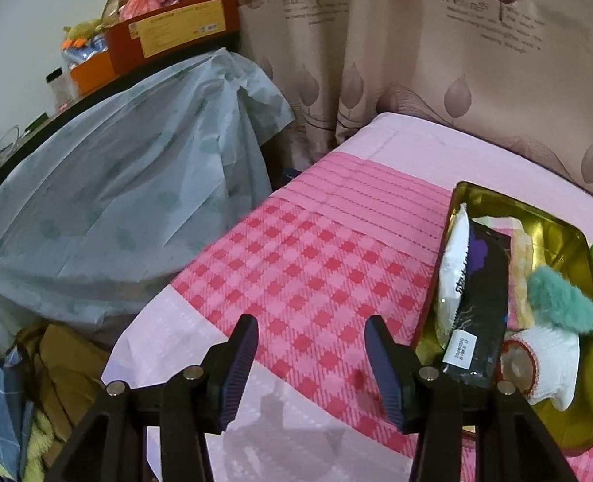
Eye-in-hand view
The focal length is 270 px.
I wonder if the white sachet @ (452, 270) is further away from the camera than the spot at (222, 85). no
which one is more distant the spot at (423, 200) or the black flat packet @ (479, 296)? the spot at (423, 200)
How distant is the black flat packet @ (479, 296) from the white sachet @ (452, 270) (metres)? ~0.031 m
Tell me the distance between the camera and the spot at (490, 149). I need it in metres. ~0.375 m
